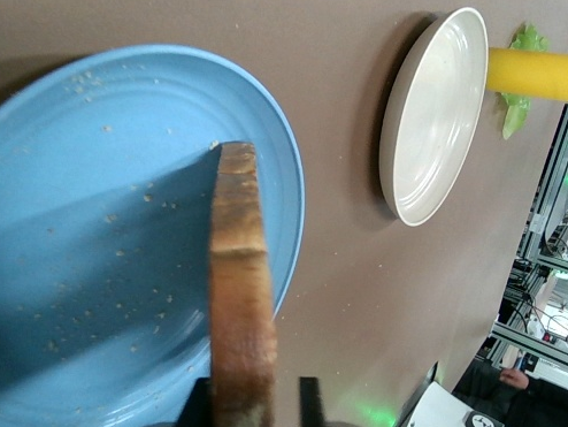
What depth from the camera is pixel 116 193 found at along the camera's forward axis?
0.191m

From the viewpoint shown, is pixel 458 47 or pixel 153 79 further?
pixel 458 47

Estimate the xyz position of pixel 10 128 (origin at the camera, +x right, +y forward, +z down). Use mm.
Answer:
(-91, 149, -28)

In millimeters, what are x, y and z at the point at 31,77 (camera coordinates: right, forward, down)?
(-92, 163, -49)

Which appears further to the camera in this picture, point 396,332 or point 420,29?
point 396,332

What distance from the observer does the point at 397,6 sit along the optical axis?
34.7 centimetres

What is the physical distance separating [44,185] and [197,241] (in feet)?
0.276

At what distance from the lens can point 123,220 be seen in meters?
0.197

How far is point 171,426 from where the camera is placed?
123mm

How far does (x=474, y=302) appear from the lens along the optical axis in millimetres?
1015

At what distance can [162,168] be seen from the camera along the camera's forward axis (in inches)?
8.10

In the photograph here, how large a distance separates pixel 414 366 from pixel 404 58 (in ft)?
1.820

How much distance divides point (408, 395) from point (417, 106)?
0.574 m

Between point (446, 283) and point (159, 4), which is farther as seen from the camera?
point (446, 283)

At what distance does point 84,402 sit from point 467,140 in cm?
45.7

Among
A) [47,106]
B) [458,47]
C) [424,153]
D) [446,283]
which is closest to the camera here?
[47,106]

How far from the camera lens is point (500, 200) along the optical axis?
0.887 meters

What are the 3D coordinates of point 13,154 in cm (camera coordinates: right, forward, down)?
(-9.4, 15.4, -2.0)

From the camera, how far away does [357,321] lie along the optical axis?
0.476 metres

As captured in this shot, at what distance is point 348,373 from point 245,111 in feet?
1.241

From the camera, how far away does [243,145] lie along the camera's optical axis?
0.704ft

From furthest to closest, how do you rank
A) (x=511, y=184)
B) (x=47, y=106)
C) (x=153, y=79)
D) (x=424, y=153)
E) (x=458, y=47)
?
(x=511, y=184), (x=424, y=153), (x=458, y=47), (x=153, y=79), (x=47, y=106)

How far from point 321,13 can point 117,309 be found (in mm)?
208
